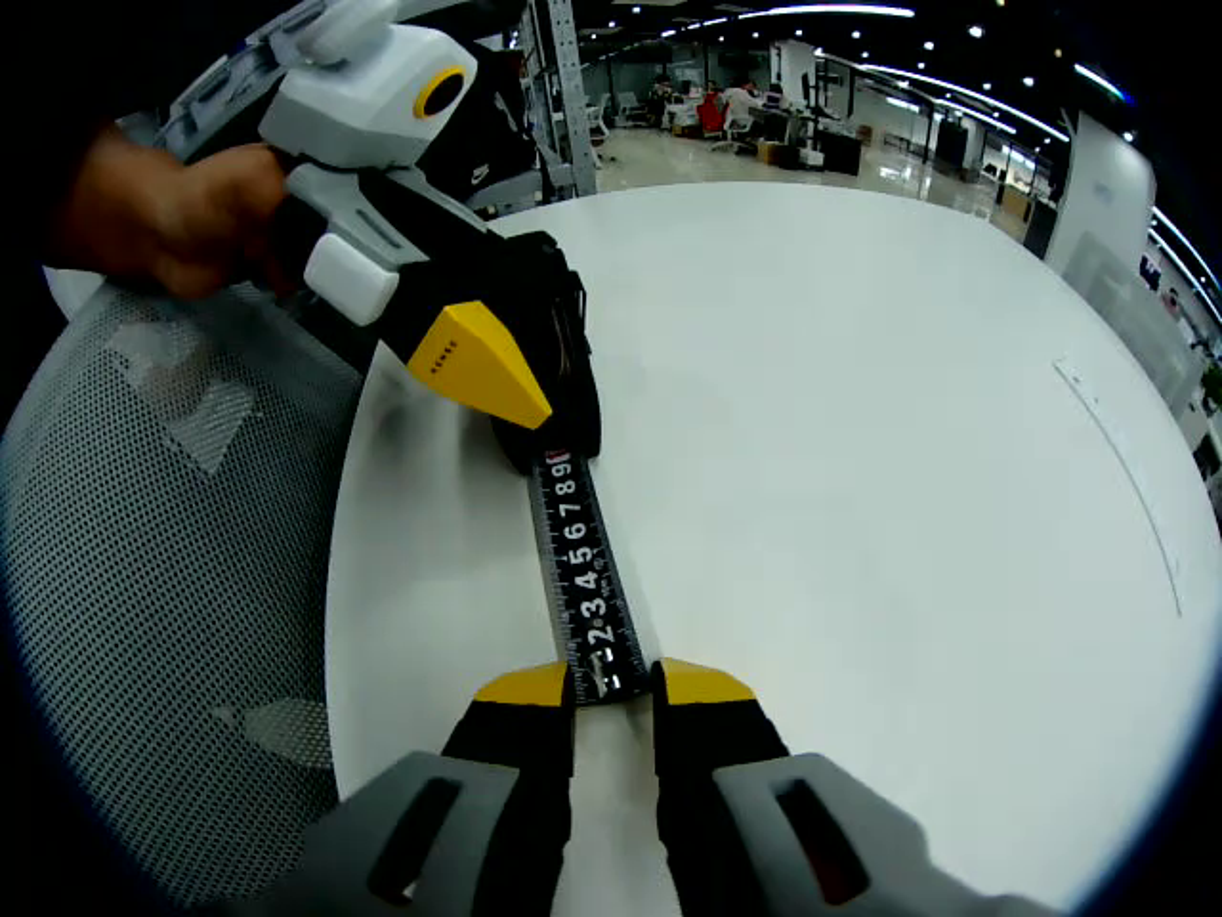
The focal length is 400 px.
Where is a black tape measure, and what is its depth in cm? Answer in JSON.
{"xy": [596, 631], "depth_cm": 11.8}
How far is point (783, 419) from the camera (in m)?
0.179
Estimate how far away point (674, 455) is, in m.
0.173
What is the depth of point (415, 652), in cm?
13.0
